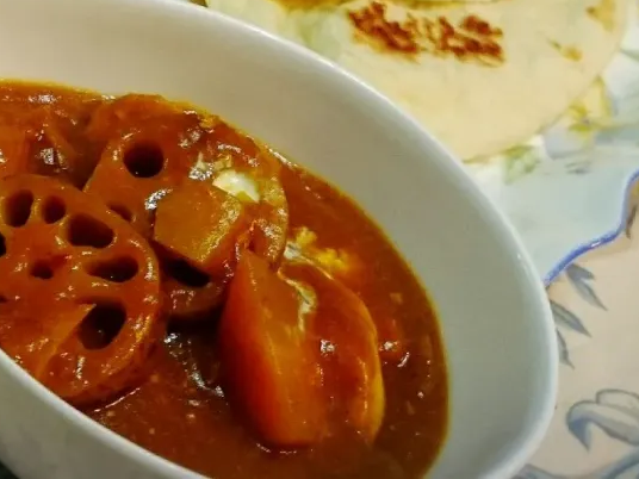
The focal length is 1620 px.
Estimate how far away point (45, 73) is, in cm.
39.0
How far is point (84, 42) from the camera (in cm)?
38.7
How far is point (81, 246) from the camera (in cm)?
34.4
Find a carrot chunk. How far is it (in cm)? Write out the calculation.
Pixel: (271, 356)
Opposite edges: (247, 252), (295, 447)
Apparent span = √((295 - 247)² + (447 - 252)²) = 201 px
True span ≈ 4.2 cm
Depth = focal length · true span / apparent span = 1620 · 4.2 / 201 = 33.9 cm
